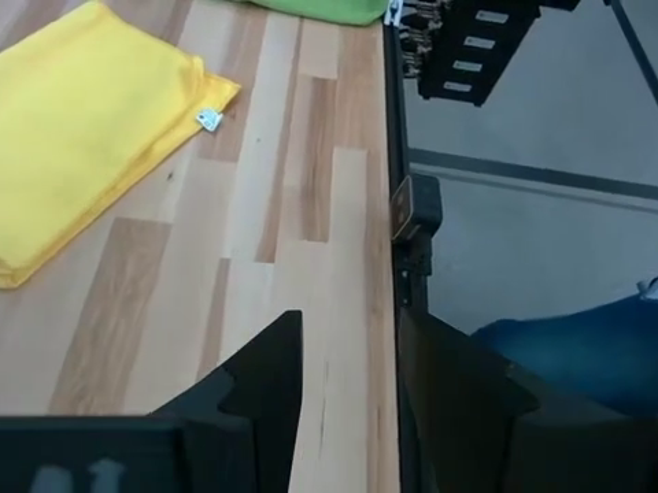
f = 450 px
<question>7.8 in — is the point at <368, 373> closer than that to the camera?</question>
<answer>No.</answer>
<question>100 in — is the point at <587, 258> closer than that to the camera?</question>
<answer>Yes.</answer>
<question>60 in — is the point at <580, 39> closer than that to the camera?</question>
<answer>No.</answer>
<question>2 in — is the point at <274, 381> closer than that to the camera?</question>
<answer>No.</answer>
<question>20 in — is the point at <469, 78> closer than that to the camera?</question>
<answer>No.</answer>
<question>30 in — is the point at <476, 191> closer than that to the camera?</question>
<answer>No.</answer>
